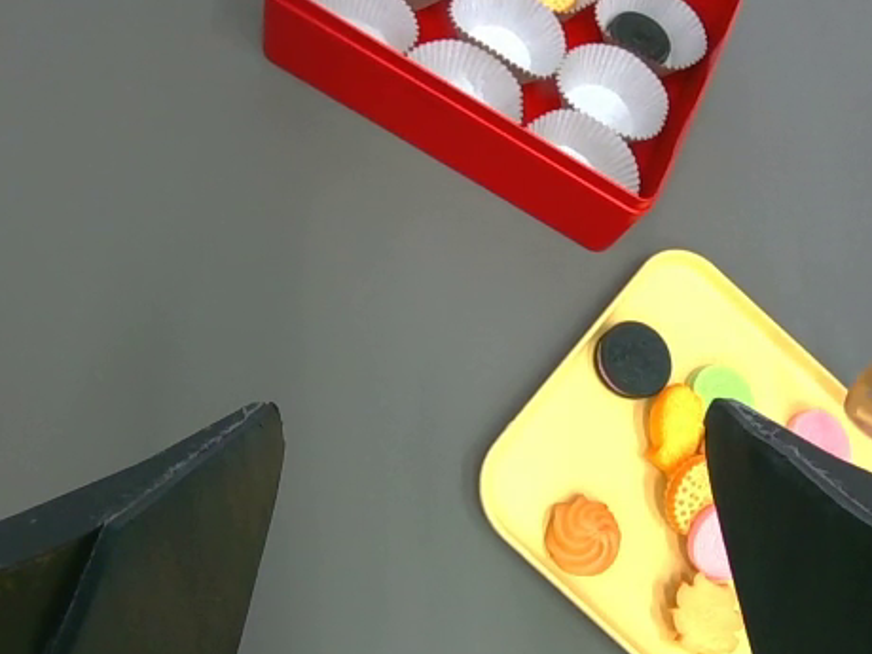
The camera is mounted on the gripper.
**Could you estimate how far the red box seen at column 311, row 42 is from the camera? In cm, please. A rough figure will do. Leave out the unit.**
41

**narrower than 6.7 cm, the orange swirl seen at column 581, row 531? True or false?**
true

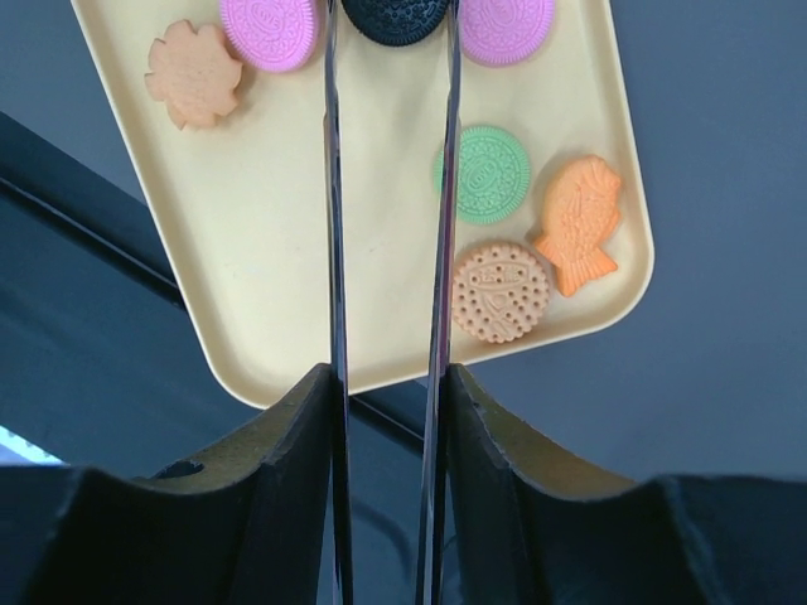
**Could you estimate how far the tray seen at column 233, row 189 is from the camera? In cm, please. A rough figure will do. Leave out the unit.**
24

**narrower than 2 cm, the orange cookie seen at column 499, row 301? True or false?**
false

